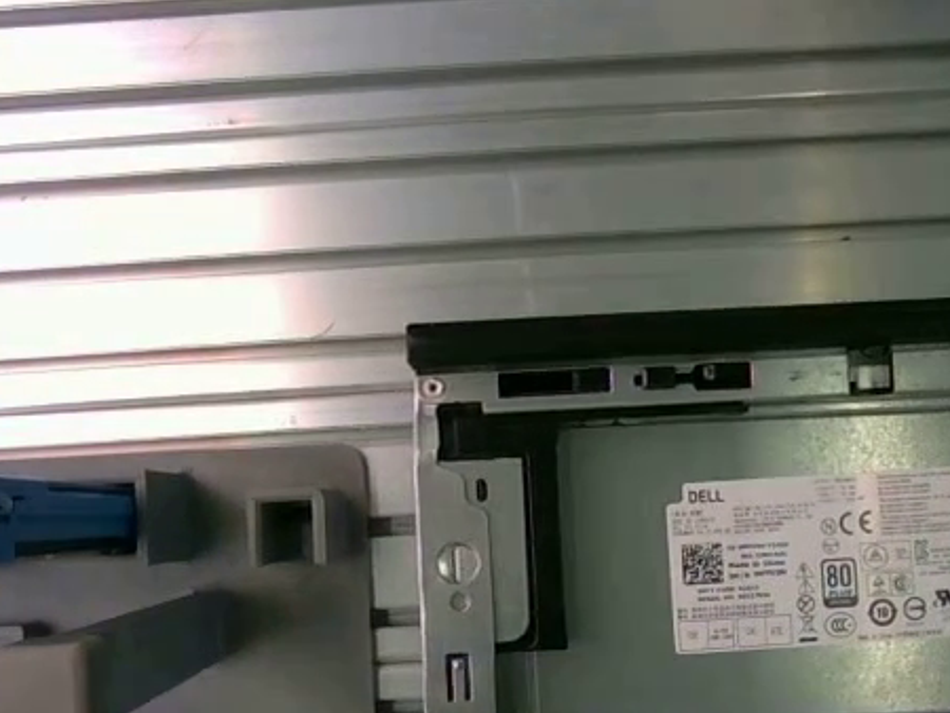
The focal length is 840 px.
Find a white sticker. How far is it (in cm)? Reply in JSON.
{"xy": [786, 562], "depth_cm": 20.7}
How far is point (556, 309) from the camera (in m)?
0.37
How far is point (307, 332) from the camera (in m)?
0.37
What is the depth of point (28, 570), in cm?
35.7
